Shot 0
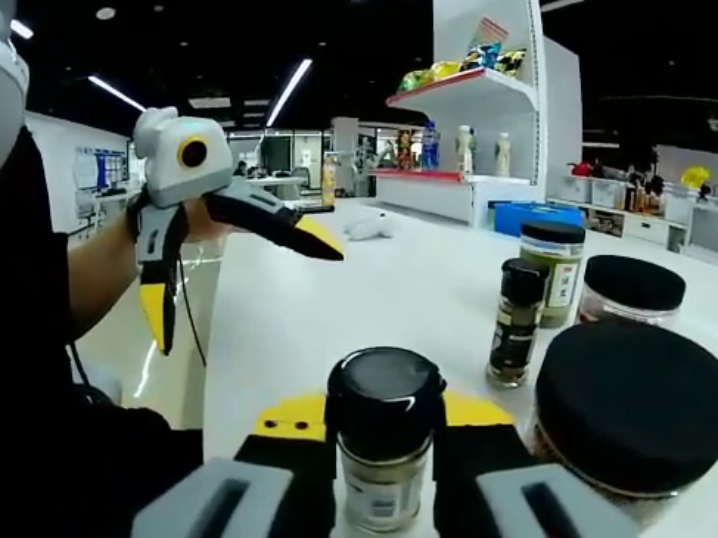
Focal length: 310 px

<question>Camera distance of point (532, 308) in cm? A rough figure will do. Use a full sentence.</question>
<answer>Judging by eye, point (532, 308) is 22 centimetres from the camera.</answer>
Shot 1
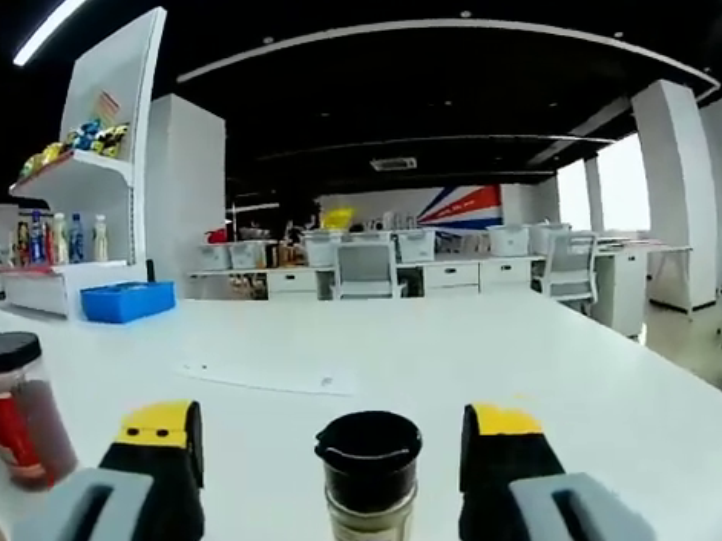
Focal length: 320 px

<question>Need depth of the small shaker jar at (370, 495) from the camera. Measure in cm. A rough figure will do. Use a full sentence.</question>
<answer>The range from the camera to the small shaker jar at (370, 495) is 10 centimetres.</answer>
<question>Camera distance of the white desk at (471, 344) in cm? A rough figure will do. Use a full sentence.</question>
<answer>The depth at the white desk at (471, 344) is 52 centimetres.</answer>
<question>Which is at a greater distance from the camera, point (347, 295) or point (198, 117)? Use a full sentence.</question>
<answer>Checking point (347, 295) against point (198, 117), the farther from the camera turns out to be point (198, 117).</answer>
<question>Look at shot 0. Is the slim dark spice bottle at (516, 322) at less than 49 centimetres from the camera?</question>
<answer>yes</answer>
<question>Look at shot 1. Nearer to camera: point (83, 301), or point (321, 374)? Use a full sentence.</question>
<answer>In the comparison between point (83, 301) and point (321, 374), the closer to the camera is point (321, 374).</answer>
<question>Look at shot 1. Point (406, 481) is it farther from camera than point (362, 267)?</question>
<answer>no</answer>
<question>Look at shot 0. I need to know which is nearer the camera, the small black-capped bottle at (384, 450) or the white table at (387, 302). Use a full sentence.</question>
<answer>Of the white table at (387, 302) and the small black-capped bottle at (384, 450), the one nearer the lens is the small black-capped bottle.</answer>
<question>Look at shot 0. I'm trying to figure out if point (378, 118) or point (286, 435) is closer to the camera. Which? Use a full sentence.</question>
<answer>Looking at point (378, 118) and point (286, 435), the camera sits closer to point (286, 435).</answer>
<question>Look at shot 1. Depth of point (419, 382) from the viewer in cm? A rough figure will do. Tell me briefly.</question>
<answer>Looking through the camera, point (419, 382) is about 40 centimetres away.</answer>
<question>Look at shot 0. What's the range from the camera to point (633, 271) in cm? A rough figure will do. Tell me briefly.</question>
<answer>The depth of point (633, 271) is 16 centimetres.</answer>
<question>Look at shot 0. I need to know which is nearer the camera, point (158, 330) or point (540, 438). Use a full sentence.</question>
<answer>Looking at point (158, 330) and point (540, 438), what sits nearer the lens is point (540, 438).</answer>
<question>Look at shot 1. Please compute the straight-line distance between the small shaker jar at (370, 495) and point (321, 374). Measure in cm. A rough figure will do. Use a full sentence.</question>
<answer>The real-world distance between the small shaker jar at (370, 495) and point (321, 374) is approximately 35 centimetres.</answer>
